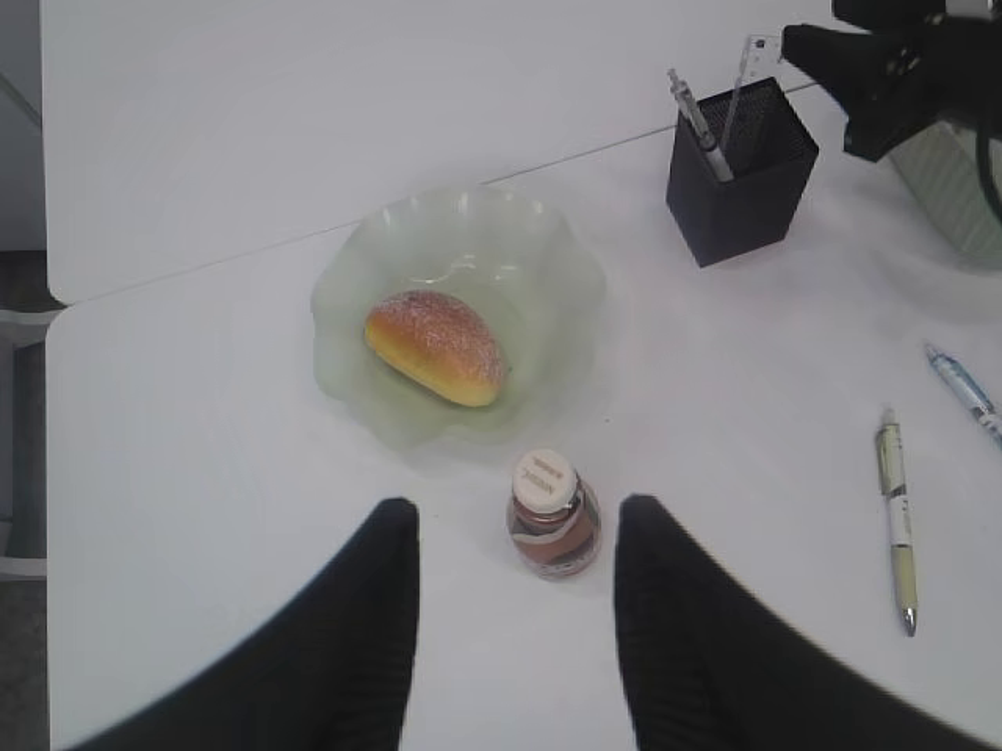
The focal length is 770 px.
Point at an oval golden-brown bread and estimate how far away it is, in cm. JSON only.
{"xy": [429, 335], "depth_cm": 54.1}
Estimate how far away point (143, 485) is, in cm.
59.2
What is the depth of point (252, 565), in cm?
55.5
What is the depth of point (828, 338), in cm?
57.4
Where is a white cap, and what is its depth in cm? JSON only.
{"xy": [544, 484], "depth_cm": 38.4}
